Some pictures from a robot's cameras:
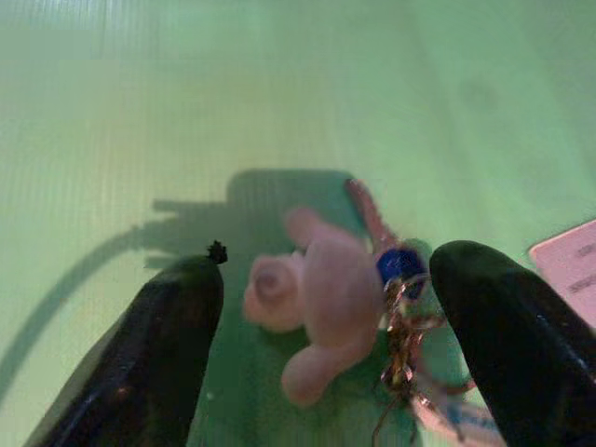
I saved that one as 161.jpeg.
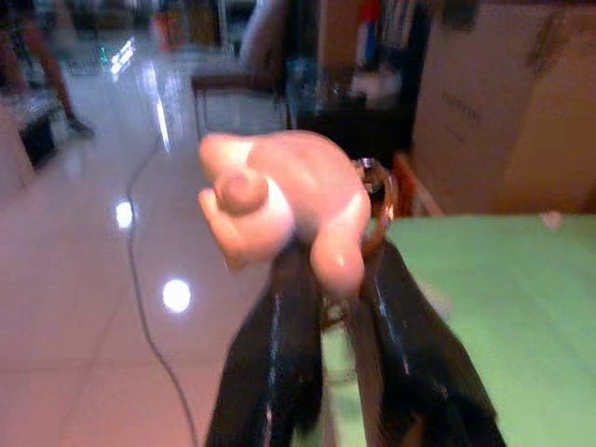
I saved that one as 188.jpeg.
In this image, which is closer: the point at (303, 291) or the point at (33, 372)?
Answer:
point at (303, 291)
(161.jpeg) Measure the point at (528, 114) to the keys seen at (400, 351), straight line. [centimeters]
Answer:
11.9
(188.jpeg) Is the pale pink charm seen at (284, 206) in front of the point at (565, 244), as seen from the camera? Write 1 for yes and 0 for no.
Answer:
1
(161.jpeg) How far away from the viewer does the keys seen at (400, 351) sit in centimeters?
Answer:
11.2
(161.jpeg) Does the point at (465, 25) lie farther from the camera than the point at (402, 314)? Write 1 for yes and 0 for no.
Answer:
1
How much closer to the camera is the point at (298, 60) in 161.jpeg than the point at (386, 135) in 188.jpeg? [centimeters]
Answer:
69.4
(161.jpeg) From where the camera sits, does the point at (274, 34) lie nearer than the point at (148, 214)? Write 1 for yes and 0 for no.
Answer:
0
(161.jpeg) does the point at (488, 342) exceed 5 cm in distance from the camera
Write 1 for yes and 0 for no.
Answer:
1
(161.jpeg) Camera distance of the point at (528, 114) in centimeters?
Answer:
16.0
